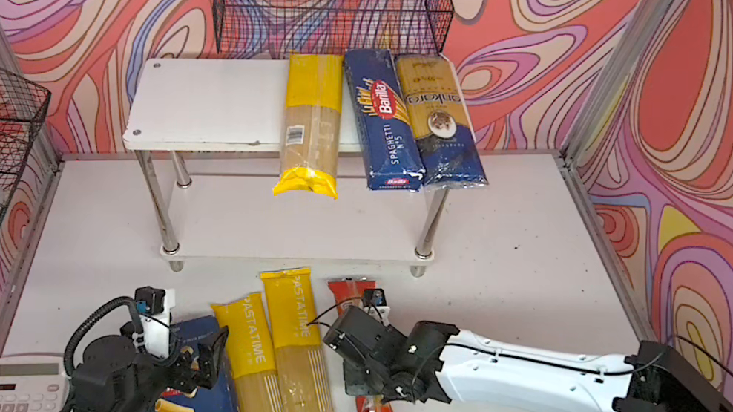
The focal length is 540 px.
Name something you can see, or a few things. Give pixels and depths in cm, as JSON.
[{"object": "blue Barilla spaghetti box", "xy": [394, 161], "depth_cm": 69.0}, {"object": "yellow spaghetti bag barcode", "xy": [310, 155], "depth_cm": 70.9}, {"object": "blue clear spaghetti bag", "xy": [450, 158], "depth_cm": 70.6}, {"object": "white two-tier shelf", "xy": [213, 199], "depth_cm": 110.8}]
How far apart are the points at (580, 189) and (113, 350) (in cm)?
109.8
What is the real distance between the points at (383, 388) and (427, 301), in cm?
36.7
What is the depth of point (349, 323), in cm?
66.0
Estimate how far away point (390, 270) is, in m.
1.046
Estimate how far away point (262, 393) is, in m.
0.866
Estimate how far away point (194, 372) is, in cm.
72.9
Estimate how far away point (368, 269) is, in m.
1.041
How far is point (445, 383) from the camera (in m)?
0.576
